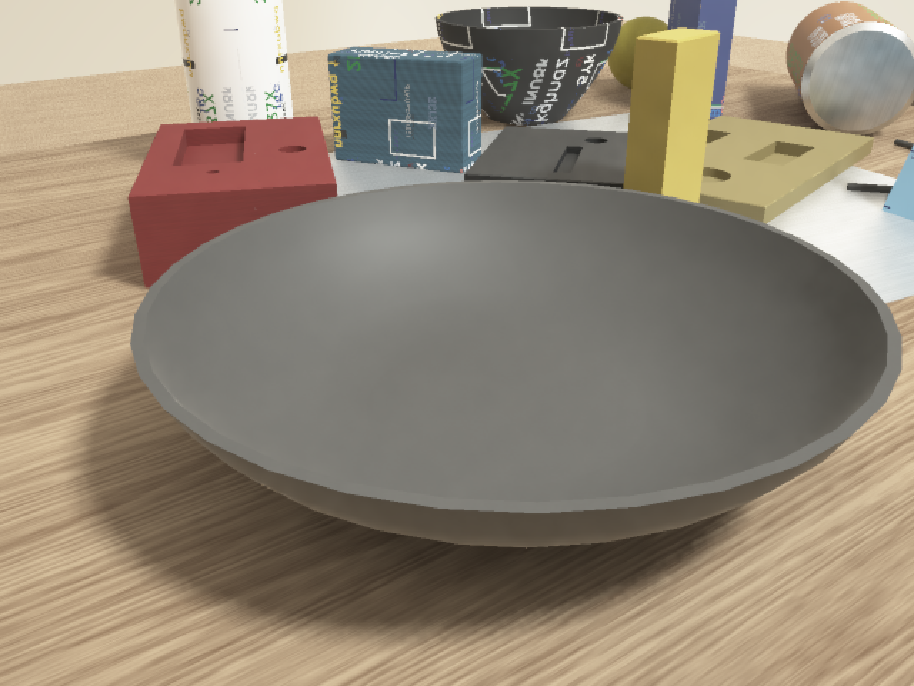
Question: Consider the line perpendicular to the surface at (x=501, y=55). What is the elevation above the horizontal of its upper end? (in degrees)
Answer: 20 deg.

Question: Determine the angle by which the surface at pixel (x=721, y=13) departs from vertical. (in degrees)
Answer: 0 deg.

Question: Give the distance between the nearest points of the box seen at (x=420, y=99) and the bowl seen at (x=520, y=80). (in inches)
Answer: 2.1 inches.

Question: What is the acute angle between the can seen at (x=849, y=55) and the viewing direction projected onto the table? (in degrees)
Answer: 15 deg.

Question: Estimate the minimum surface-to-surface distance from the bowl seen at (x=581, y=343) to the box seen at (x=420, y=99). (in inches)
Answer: 5.7 inches.

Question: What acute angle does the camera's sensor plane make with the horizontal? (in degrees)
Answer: 63 deg.

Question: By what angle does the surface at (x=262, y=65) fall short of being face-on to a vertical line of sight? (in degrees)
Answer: 90 deg.

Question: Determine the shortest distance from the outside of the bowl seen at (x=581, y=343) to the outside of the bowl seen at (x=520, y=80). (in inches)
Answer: 8.8 inches.

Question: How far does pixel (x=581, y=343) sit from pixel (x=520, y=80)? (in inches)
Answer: 11.6 inches.

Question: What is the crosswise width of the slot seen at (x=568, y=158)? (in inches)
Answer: 0.3 inches.

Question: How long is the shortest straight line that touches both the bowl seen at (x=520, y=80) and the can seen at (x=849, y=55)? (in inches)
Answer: 4.5 inches.

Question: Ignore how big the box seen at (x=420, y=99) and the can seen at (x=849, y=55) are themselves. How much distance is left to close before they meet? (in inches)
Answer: 8.0 inches.

